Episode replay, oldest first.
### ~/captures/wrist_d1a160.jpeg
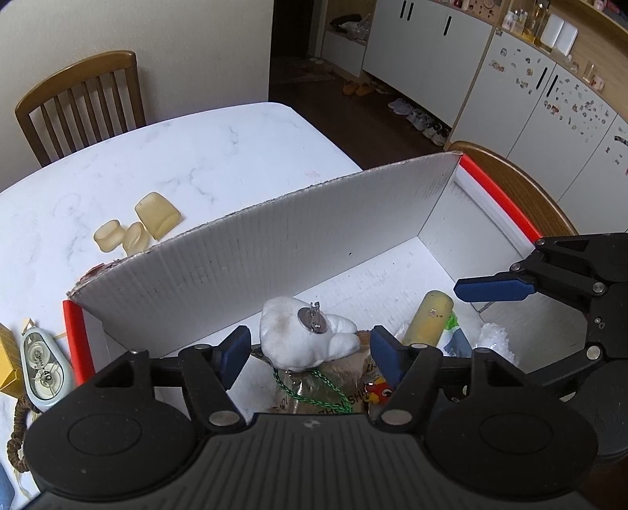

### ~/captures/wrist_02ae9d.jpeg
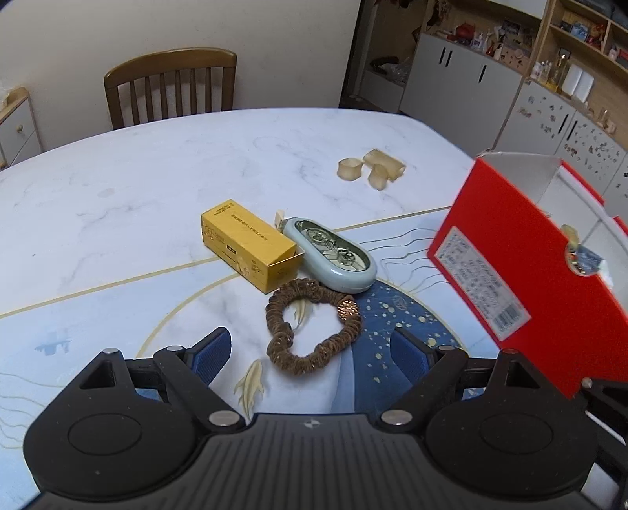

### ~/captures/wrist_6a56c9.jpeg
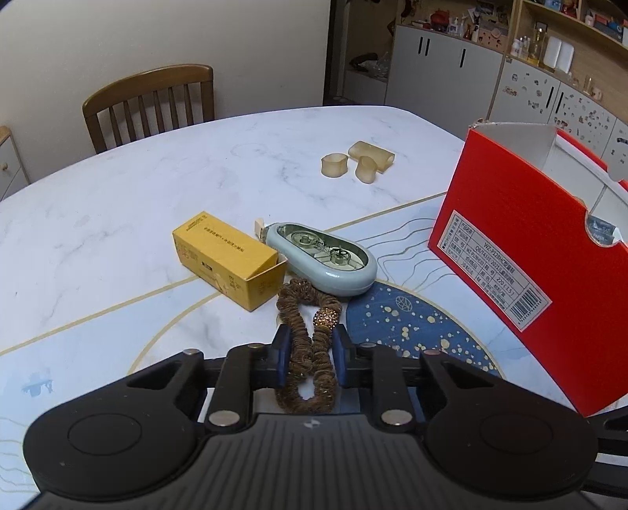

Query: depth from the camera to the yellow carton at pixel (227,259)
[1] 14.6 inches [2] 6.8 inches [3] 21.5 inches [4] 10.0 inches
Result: 2
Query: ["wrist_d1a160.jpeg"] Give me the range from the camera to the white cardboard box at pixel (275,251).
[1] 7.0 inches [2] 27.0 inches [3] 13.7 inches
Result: 1
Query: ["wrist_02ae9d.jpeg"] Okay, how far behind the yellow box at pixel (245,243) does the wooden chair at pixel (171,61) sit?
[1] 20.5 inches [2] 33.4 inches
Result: 1
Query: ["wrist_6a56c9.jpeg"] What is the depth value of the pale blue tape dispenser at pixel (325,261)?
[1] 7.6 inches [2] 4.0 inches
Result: 1
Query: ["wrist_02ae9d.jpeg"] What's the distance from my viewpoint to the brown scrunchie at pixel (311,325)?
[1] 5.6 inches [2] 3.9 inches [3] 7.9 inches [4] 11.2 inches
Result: 3
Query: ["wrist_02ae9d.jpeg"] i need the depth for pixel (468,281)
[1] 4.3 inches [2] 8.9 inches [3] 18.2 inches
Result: 2
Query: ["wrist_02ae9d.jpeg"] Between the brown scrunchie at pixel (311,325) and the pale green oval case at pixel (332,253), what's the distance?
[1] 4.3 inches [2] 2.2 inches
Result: 2
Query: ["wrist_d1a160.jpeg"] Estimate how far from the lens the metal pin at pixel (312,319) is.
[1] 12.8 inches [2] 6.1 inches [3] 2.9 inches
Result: 2
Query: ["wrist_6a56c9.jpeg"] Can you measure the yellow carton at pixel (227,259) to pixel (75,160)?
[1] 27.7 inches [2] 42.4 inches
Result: 2
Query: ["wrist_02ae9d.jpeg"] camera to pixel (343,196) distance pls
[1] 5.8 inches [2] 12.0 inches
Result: 2
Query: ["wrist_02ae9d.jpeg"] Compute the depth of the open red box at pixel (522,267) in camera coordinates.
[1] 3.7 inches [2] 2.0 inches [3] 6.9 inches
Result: 3
